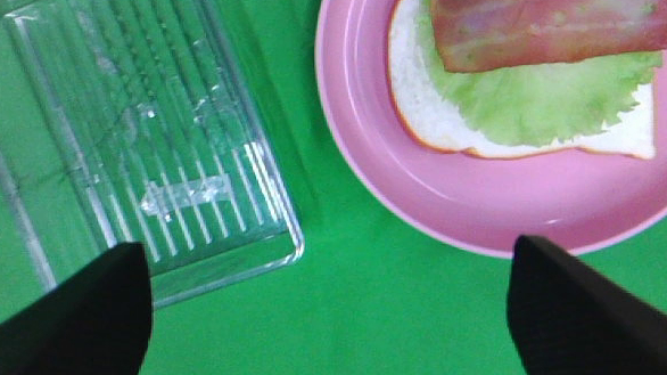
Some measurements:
From the fingertips, how far forward (along the gripper axis) is the bacon at pixel 558,9?
(A) 10.3 cm
(B) 17.5 cm
=> B
You're trying to reach the bacon at pixel 558,9. Move left or right?
(A) left
(B) right
=> B
Do the fingers need to come up or go down in the wrist cam's view to aim at the bacon at pixel 558,9?
(A) up
(B) down
=> A
